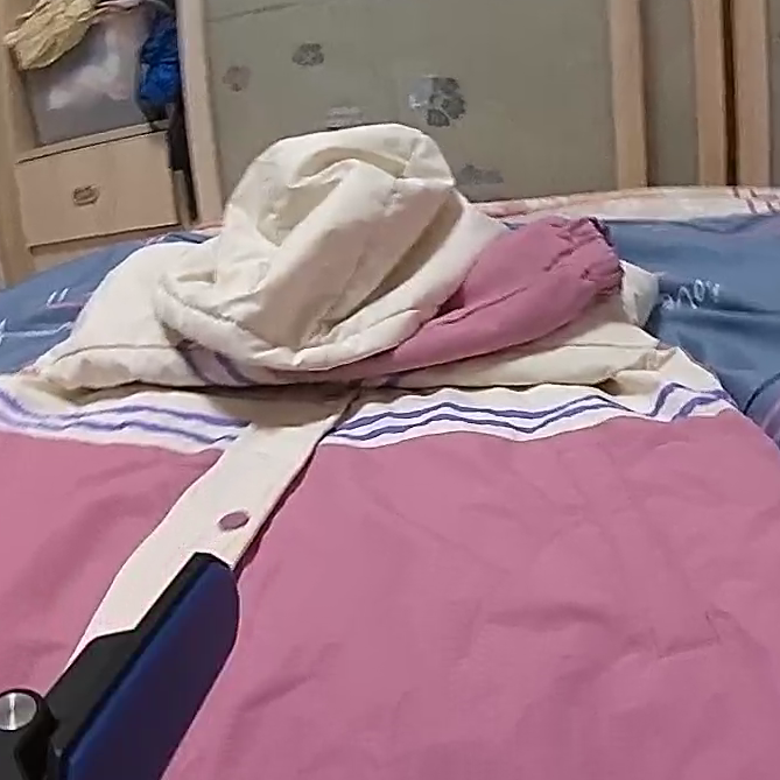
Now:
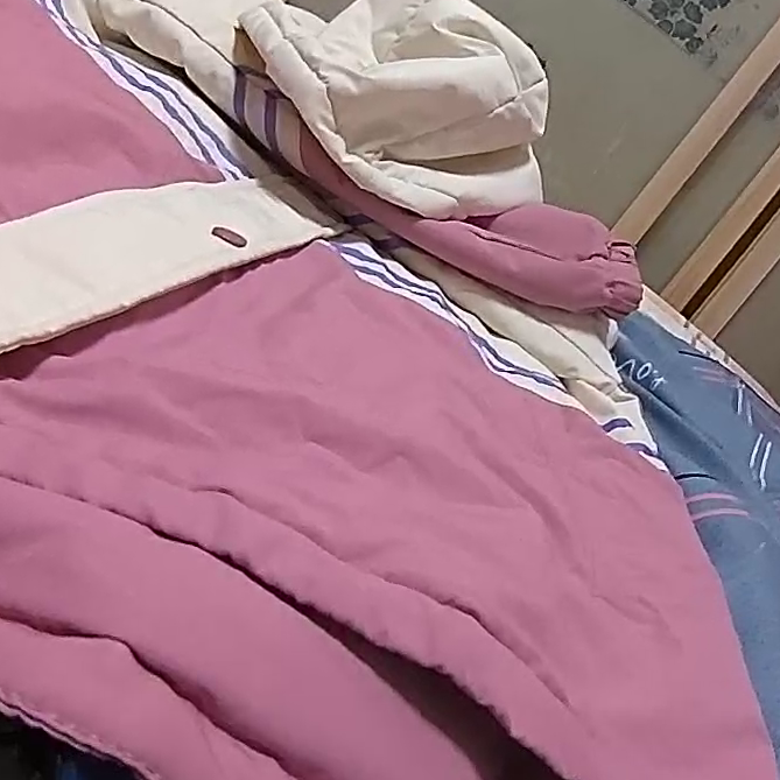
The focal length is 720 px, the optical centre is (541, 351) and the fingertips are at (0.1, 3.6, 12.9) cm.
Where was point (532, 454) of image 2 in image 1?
[573, 516]
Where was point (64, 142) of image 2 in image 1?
[77, 550]
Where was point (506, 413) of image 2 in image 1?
[541, 484]
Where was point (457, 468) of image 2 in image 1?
[505, 597]
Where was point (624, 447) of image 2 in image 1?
[672, 421]
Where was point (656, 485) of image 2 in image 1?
[722, 435]
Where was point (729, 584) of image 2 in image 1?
out of view
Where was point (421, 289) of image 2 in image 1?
[429, 413]
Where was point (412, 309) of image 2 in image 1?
[422, 446]
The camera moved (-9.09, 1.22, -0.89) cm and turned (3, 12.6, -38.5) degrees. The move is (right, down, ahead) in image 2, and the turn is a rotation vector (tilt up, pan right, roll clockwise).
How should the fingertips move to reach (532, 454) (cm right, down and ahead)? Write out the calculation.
In image 1: (573, 516)
Lens distortion: small
Without the rotation = (573, 516) rotated by (-3, -12.6, 38.5) degrees = (296, 490)
Disparity in x = 296 - 532 = -236 px
Pixels from centre = 296 - 541 = -245 px
Depth = (focal length · move right - pixels from centre · move ahead) / disparity = (720 · (-9.09) - (-245) · (-0.89)) / (-236) = (-6544.8 - 218.05) / (-236) = -6762.85 / (-236) = 28.7 cm
Right of the camera = (x - centre x) · depth / focal length = (532 - 541) · 28.7 / 720 = -0.4 cm
Down from the camera = (y - centre y) · depth / focal length = (454 - 351) · 28.7 / 720 = 4.1 cm
Offset = (right, down, depth) - fingertips = (-0.4, 4.1, 28.7) - (0.1, 3.6, 12.9) = (-0.5, 0.5, 15.8) cm
Is that point where the fingertips would close? no
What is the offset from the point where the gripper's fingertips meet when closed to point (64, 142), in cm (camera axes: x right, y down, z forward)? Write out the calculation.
In image 1: (77, 550)
Lens distortion: too large to triangulate
Depth ≈ 21.6 cm
Right of the camera ≈ -17.7 cm
Down from the camera ≈ -7.8 cm
Offset = (right, down, depth) - fingertips = (-17.7, -7.8, 21.6) - (0.1, 3.6, 12.9) = (-17.8, -11.4, 8.7) cm
Is that point where the fingertips would close? no
